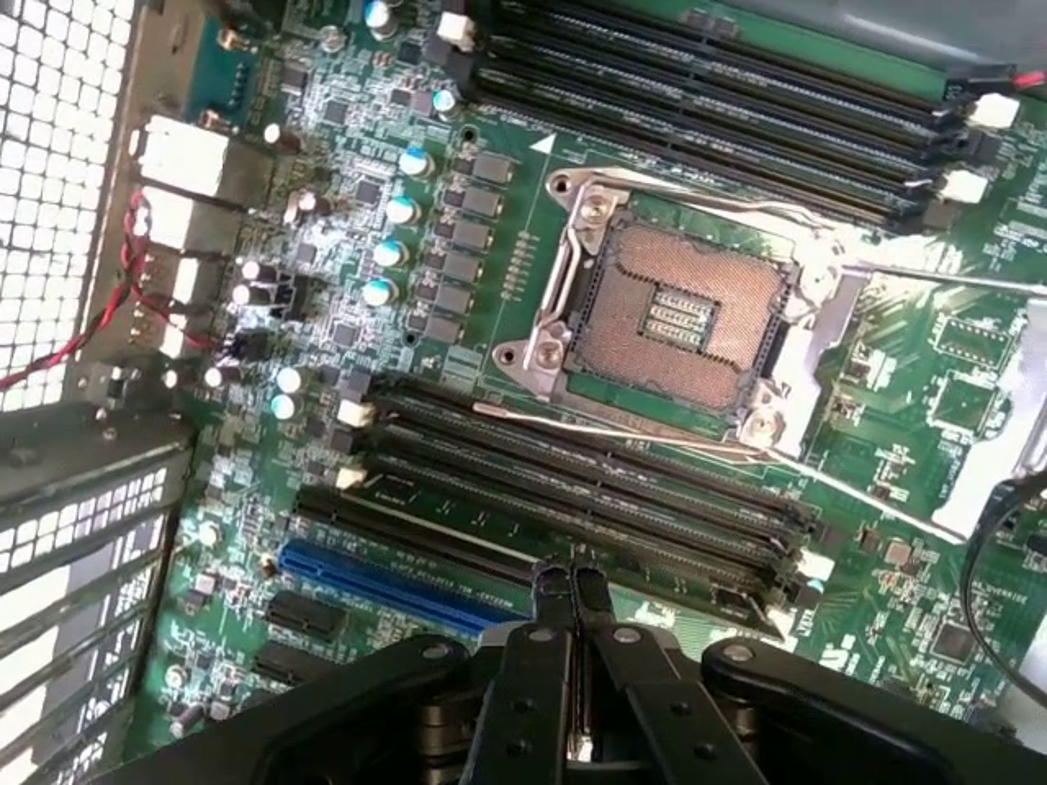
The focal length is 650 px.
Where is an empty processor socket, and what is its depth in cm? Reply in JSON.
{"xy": [681, 303], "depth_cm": 19.9}
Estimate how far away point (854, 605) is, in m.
0.209
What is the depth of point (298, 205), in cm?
20.2
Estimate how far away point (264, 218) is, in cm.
20.9
